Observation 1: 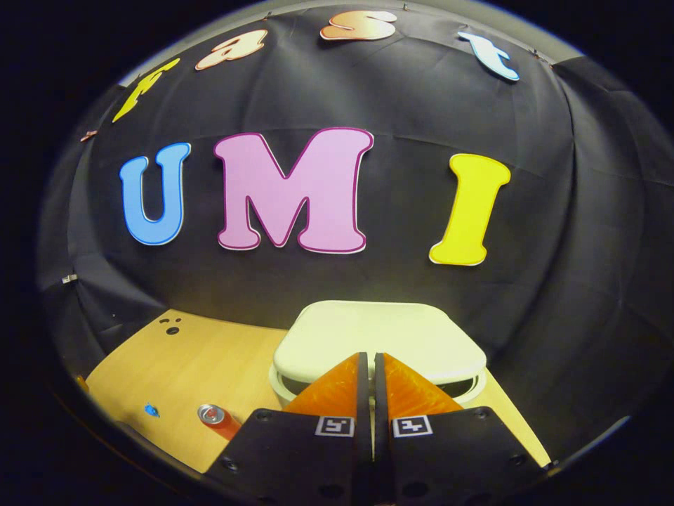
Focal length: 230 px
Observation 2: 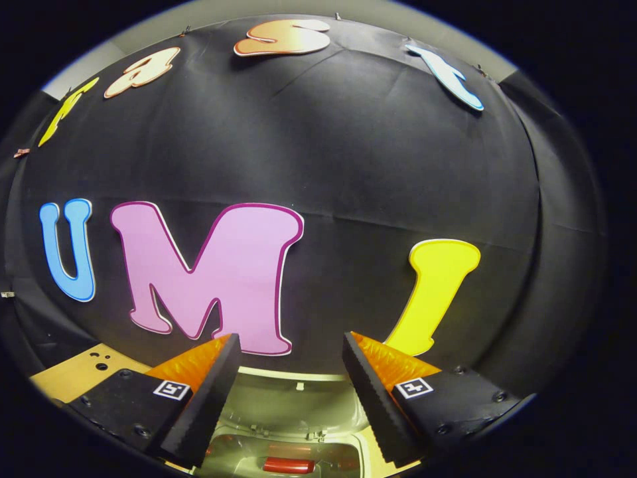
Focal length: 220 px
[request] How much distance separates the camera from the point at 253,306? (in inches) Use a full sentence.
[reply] The point at 253,306 lies at roughly 12.1 in from the camera.
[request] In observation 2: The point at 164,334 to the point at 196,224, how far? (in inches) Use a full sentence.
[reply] distance from the point at 164,334 to the point at 196,224 is roughly 11.2 in
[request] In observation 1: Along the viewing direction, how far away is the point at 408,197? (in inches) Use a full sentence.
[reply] The image puts the point at 408,197 at a depth of 17.4 in.
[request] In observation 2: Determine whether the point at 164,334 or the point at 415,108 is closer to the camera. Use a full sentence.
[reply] Comparing how far the point at 164,334 and the point at 415,108 are from the camera, the nearer is the point at 415,108.
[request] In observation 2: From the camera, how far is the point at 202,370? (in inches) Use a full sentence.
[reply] Measured from the camera, the point at 202,370 is 3.0 in away.
